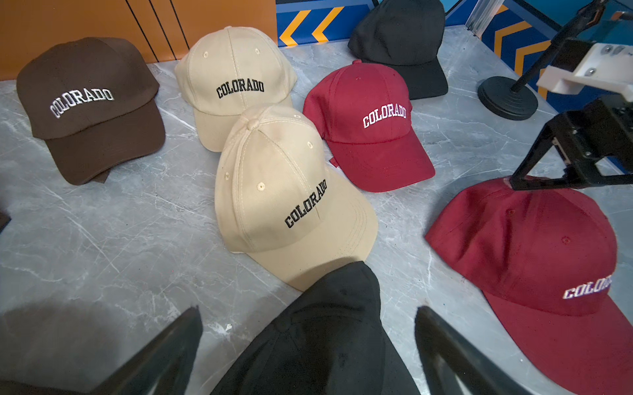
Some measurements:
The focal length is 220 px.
Input: If the photo were cut along a vertical line running between the beige cap near (234, 73) and the brown cap near (89, 85), which piece would hold the brown cap near (89, 85), the right or left one?
Output: Left.
Input: Which way would you flick the brown cap near (89, 85), right or left from the camera's view, to widen its gap to the beige cap near (234, 73)?
Output: Left.
